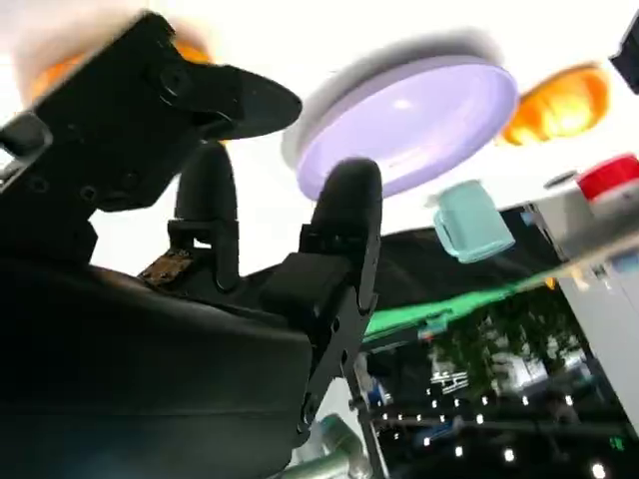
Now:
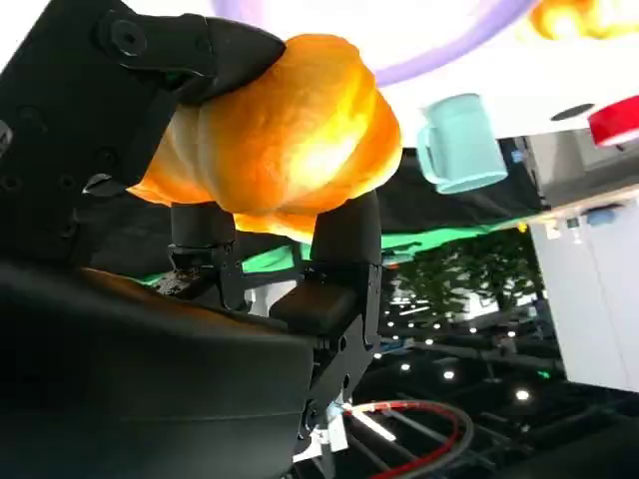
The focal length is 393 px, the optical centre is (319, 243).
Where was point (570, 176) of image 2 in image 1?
[583, 228]
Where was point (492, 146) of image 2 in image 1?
[498, 218]
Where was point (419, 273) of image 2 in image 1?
[455, 343]
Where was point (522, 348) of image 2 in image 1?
[584, 415]
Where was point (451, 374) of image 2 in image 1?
[512, 455]
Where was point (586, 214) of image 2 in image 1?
[610, 261]
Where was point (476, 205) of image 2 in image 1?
[497, 267]
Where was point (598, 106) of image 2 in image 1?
[580, 171]
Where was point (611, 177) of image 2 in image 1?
[624, 223]
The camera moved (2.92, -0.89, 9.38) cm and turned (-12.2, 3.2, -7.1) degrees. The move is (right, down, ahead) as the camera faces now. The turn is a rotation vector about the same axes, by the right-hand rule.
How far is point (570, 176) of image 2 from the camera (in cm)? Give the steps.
In image 1: (583, 228)
Lens distortion: small
Without the rotation = (583, 228) rotated by (12.2, -3.2, 7.1) degrees = (563, 176)
Shift in x = 563 - 570 = -7 px, too small to triangulate
Depth ≈ 191.0 cm
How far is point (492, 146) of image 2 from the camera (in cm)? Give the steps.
In image 1: (498, 218)
Lens distortion: small
Without the rotation = (498, 218) rotated by (12.2, -3.2, 7.1) degrees = (484, 155)
Shift in y = 155 - 146 = 9 px, too small to triangulate
Depth ≈ 42.0 cm
